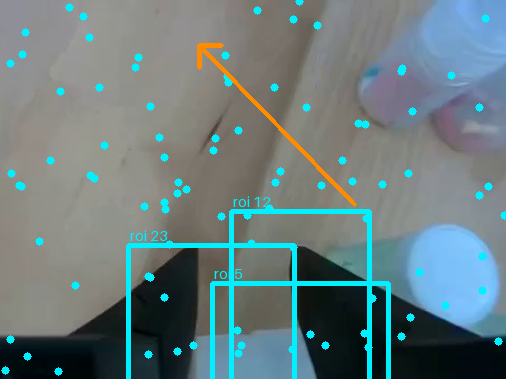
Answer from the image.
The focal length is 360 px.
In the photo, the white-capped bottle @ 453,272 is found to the right of the gripper.
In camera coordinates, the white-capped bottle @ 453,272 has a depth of 98 mm.
